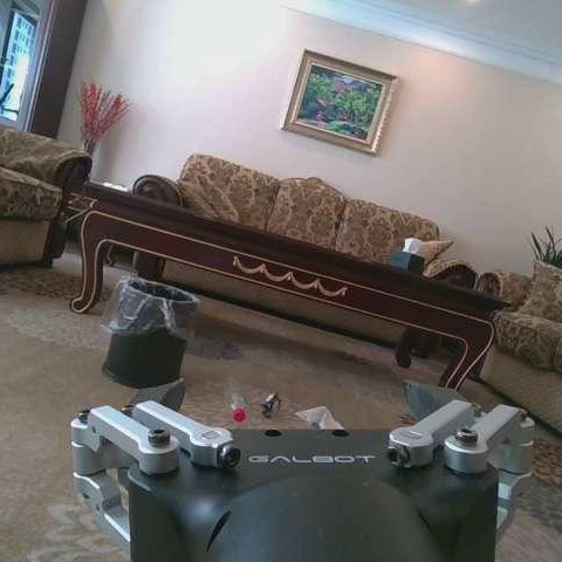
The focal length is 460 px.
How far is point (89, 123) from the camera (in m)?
3.548
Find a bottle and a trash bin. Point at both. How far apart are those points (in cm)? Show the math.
Bottle: pixel (235, 401), depth ≈ 122.8 cm
Trash bin: pixel (150, 316), depth ≈ 121.7 cm
Gap across the image ≈ 32.0 cm
Depth gap = 122.8 − 121.7 = 1.1 cm
Distance = √(gap across the image² + depth gap²) = √(32.0² + 1.1²) = 32.0 cm
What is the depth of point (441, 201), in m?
3.722
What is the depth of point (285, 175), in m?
3.747
